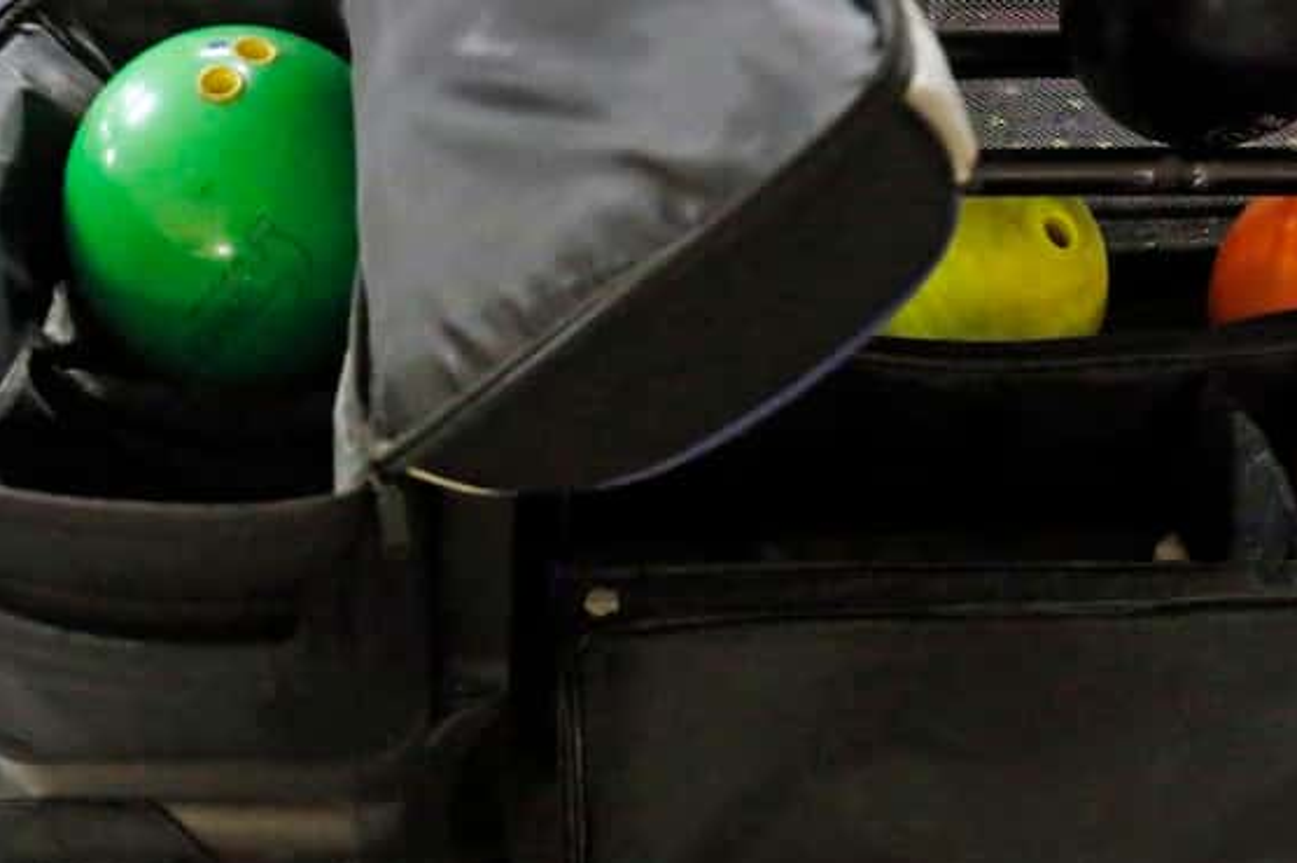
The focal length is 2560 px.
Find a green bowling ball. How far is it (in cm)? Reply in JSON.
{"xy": [220, 206], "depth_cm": 146.9}
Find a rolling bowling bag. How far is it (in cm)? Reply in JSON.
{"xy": [1118, 637], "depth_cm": 159.8}
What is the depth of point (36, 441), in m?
1.442
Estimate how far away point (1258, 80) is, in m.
1.613
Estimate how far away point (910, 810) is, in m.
1.659
